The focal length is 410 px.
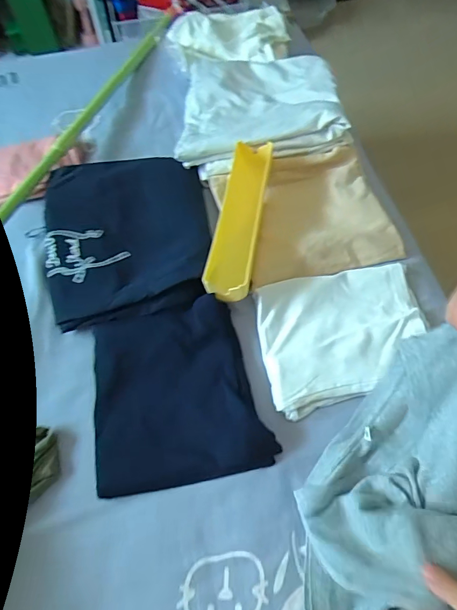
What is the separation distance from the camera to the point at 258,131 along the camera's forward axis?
2.061 feet

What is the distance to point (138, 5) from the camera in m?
1.277

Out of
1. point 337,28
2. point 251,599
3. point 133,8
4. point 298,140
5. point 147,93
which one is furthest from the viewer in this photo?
point 337,28

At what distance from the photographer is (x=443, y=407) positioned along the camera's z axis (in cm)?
41.5

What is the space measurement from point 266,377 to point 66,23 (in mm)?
1503

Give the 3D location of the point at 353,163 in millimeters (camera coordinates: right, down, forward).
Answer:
(196, -223, 650)

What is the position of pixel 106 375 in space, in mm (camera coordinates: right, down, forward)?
(-150, 87, 511)

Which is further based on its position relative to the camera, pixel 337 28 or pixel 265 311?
pixel 337 28

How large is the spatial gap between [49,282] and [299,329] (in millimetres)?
338

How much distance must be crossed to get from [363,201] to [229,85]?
0.308 m

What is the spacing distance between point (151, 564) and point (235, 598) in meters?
0.092

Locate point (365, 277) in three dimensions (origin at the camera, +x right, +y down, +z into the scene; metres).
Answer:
(0.189, -0.038, 0.571)

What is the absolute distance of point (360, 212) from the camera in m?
0.614

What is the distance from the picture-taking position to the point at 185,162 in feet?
2.170

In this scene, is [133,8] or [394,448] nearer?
[394,448]

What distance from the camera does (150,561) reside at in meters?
0.432

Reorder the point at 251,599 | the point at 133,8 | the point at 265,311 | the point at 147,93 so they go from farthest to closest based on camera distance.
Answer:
1. the point at 133,8
2. the point at 147,93
3. the point at 265,311
4. the point at 251,599

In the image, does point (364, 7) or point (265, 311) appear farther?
point (364, 7)

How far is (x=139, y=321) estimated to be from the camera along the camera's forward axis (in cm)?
53.6

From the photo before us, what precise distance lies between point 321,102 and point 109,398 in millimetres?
551

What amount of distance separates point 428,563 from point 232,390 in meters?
0.243

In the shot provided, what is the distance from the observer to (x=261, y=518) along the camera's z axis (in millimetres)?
450

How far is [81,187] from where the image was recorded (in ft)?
2.057
